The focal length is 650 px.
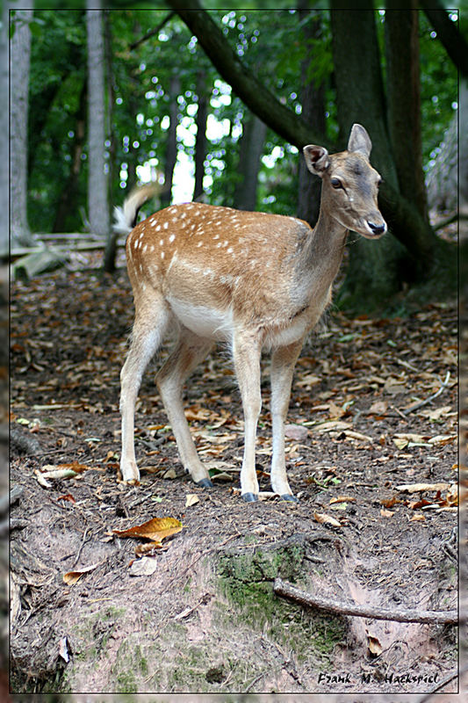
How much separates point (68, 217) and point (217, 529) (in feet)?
68.8

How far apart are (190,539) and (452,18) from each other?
2.97 metres

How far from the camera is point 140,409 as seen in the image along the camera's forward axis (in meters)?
6.82

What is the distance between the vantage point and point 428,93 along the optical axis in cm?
1173

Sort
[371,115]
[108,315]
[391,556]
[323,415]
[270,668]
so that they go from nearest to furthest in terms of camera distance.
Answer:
[270,668]
[391,556]
[323,415]
[371,115]
[108,315]

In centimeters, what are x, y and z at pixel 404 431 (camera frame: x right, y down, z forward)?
(146, 69, 553)

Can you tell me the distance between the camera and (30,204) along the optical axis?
940 inches

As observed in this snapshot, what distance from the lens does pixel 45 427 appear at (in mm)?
5836

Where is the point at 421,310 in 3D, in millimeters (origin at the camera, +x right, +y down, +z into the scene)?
(2306, -504, 7977)

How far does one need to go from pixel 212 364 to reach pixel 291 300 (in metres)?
4.10

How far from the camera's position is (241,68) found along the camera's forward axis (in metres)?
6.37

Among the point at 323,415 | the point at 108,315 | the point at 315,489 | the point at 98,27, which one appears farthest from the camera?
the point at 98,27

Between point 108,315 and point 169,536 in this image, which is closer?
point 169,536

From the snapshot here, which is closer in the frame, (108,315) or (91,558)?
(91,558)

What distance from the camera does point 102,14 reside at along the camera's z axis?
31.5ft

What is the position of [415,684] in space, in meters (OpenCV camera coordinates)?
(0.80, 1.46, 2.84)

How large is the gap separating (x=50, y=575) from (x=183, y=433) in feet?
5.14

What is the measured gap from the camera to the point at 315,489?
439 centimetres

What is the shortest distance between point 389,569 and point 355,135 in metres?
2.47

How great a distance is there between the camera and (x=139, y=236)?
5051mm

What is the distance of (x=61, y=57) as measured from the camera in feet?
65.3

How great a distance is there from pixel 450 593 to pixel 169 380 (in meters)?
2.57
